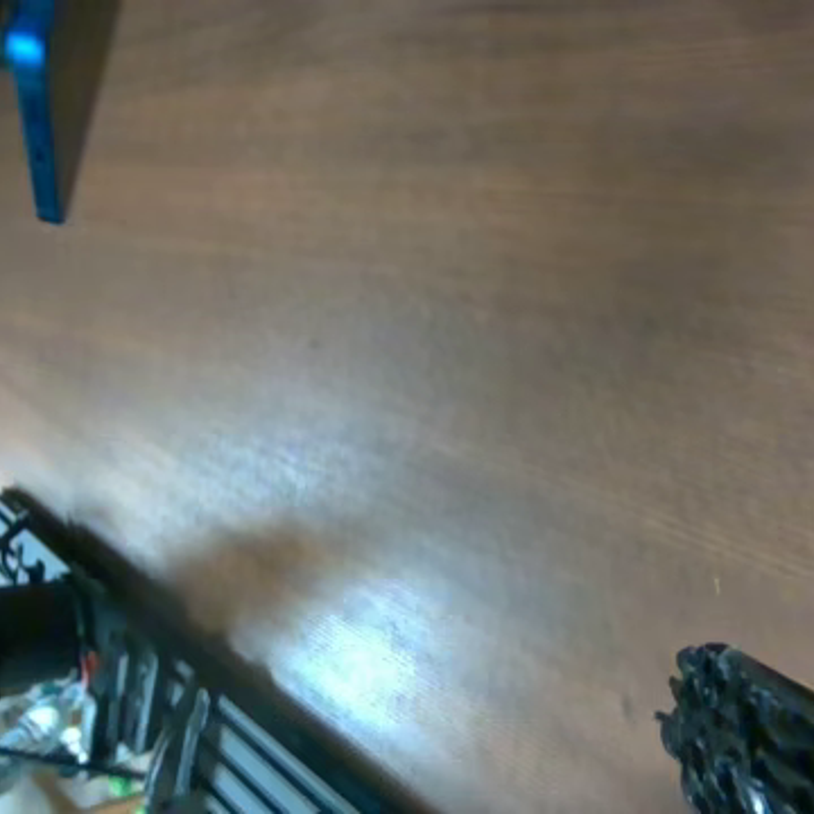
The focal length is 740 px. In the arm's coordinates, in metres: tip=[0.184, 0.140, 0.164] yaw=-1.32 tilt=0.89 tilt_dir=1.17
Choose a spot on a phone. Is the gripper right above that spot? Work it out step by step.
Phone: at (59, 35)
Going straight down, the gripper lands at: (749, 552)
Gap right in the image: about -0.105 m
Gap up in the image: about 0.131 m
Image right, in the arm's axes = (cos(yaw), sin(yaw)) = (cos(-1.32), sin(-1.32)) = (0.248, -0.969)
Image up, in the arm's axes = (-sin(yaw), cos(yaw)) = (0.969, 0.248)
Move = gap right * image right + gap up * image up = -0.105 * (0.248, -0.969) + 0.131 * (0.969, 0.248) = (0.101, 0.134) m
Goal = tip + move = (0.184, 0.140) + (0.101, 0.134) = (0.285, 0.274) m
Distance to move = sqrt(0.101^2 + 0.134^2) = 0.168 m
Lined up (within 0.02 m)? 0.168 >= 0.02, so no
